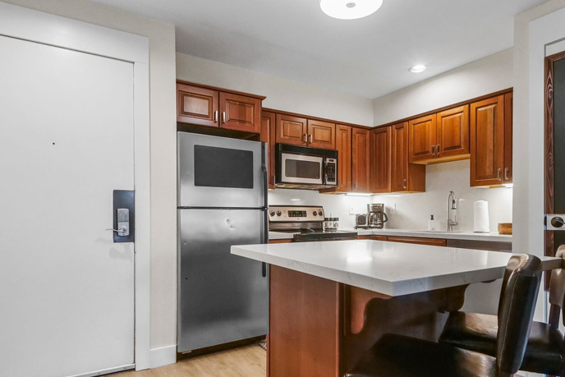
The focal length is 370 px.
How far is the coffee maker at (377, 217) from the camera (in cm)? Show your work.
Edges: (377, 203), (377, 228)
Physical size ≈ 32.9 cm
Size in the image = 228 - 203 = 25 px
Depth = focal length × physical size / size in the image = 370 × 32.9 / 25 = 486.9 cm
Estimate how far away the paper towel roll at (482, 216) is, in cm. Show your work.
Edges: (481, 200), (481, 233)
Physical size ≈ 31.8 cm
Size in the image = 233 - 200 = 33 px
Depth = focal length × physical size / size in the image = 370 × 31.8 / 33 = 356.5 cm
